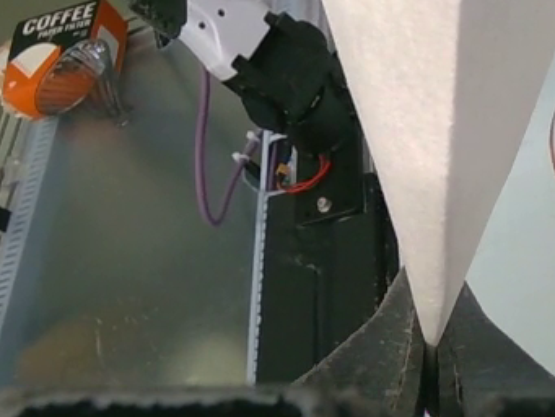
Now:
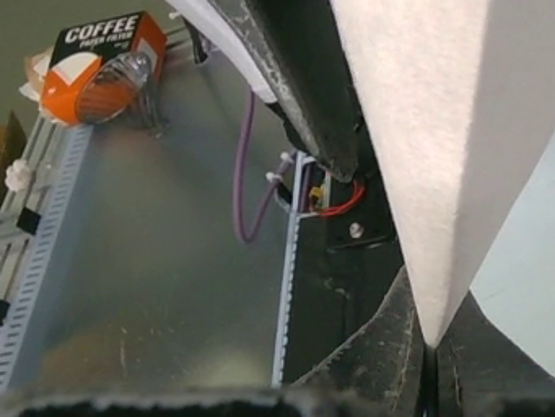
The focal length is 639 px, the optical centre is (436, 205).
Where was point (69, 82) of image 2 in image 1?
[29, 74]
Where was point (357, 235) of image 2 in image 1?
[325, 209]
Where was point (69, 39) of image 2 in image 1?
[26, 31]
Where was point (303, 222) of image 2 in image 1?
[271, 200]
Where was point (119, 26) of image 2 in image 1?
[77, 15]
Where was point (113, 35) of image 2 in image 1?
[71, 23]
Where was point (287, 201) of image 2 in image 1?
[255, 181]
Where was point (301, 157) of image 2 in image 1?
[268, 135]
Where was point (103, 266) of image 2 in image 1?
[75, 258]
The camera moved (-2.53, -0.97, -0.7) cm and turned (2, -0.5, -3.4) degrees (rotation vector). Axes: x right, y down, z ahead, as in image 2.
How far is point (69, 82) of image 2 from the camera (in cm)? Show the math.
Match in image 1: (29, 74)
Lens distortion: too large to triangulate
Estimated depth: about 82.5 cm
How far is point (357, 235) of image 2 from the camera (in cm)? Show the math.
Match in image 1: (325, 209)
Lens distortion: small
Corrected for the turn = (325, 209) rotated by (-2, 0.5, 3.4) degrees = (330, 225)
Parallax in x = 330 - 357 = -27 px
Pixels from centre = 330 - 436 = -106 px
Depth = (focal length * move right - pixels from centre * move ahead) / parallax = (639 * (-2.53) - (-106) * (-0.7)) / (-27) = (-1616.67 - 74.2) / (-27) = -1690.87 / (-27) = 62.6 cm
